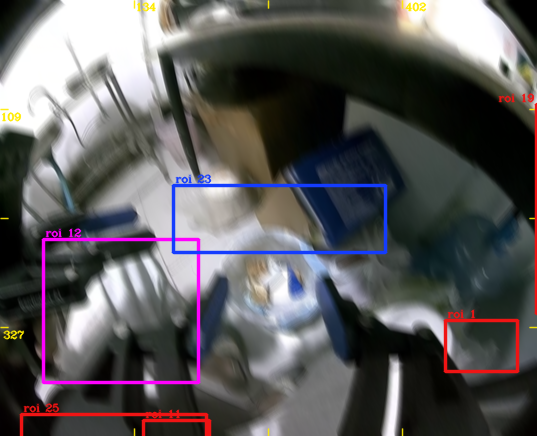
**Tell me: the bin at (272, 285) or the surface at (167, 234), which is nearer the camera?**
The bin at (272, 285).

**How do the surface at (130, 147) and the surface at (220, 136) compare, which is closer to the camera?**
The surface at (220, 136).

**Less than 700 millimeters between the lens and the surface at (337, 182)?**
Yes.

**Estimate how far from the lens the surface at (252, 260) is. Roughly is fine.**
Approximately 575 millimeters.

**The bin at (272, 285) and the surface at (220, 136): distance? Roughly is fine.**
Approximately 578 millimeters.

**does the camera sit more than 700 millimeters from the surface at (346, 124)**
No.

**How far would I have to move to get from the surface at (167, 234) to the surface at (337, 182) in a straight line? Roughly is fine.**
Approximately 807 millimeters.

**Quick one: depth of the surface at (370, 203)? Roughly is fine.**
Approximately 410 millimeters.

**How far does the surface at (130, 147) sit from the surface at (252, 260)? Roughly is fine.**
Approximately 1356 millimeters.

